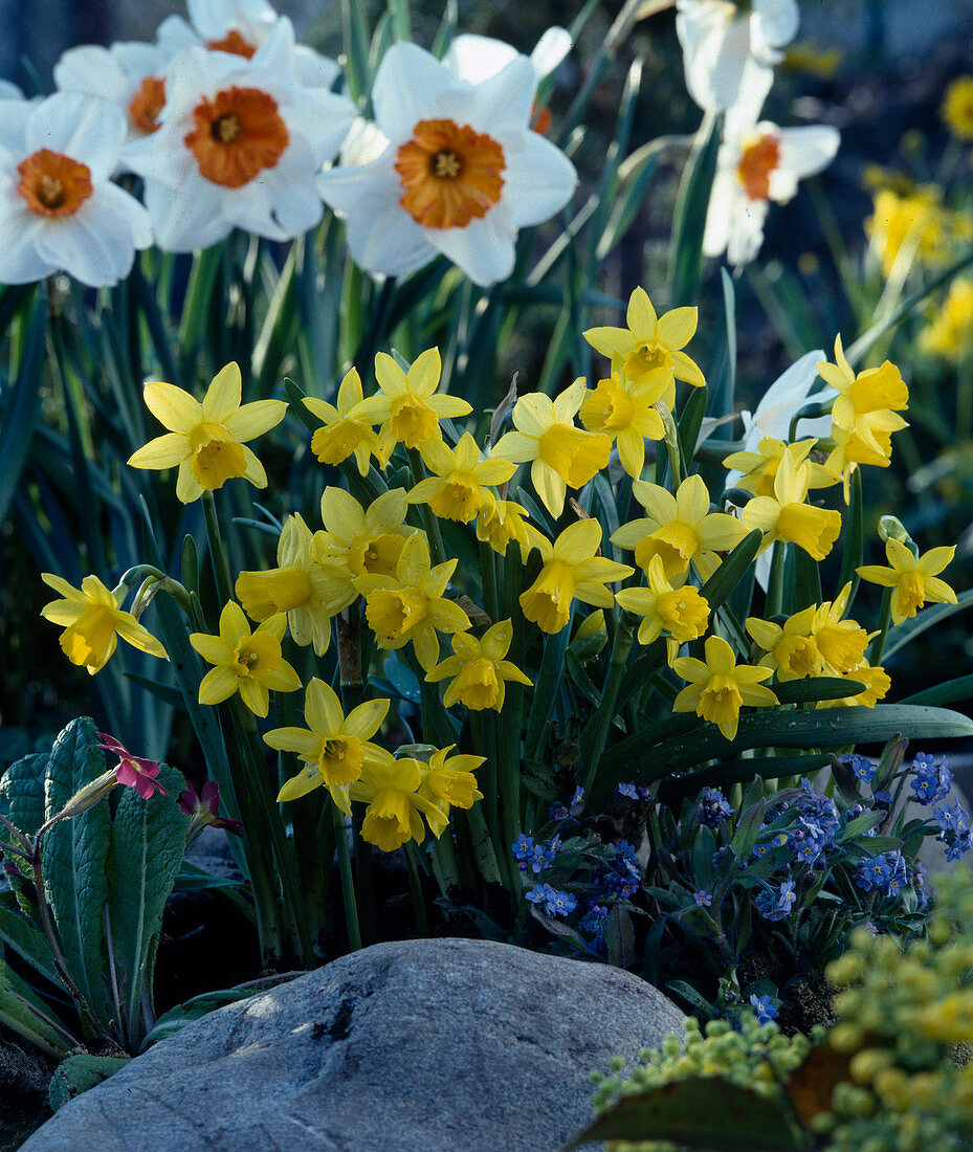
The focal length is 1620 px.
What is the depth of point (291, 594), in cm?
56.6
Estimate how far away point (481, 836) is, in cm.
62.1
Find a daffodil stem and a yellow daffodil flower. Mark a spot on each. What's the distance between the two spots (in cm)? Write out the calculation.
Daffodil stem: pixel (510, 715), depth ≈ 60.1 cm
Yellow daffodil flower: pixel (207, 435), depth ≈ 57.2 cm
Gap across the image ≈ 14.8 cm
Depth gap = 60.1 - 57.2 = 2.9 cm
Straight-line distance = sqrt(gap across the image^2 + depth gap^2) = sqrt(14.8^2 + 2.9^2) = 15.1 cm
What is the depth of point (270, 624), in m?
0.569
